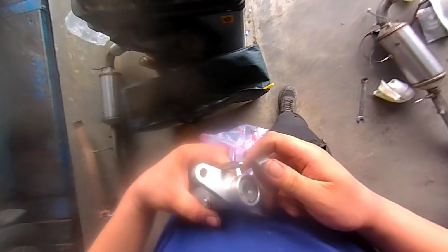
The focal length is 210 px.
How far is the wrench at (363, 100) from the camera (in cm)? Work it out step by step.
Edge pixels: (365, 77), (359, 123)
True span parallel to the image plane ≈ 26.7 cm
Span in pixels = √((365 − 359)² + (123 − 77)²) = 46 px
Depth = focal length × true span ÷ span in pixels = 210 × 26.7 ÷ 46 = 121.9 cm
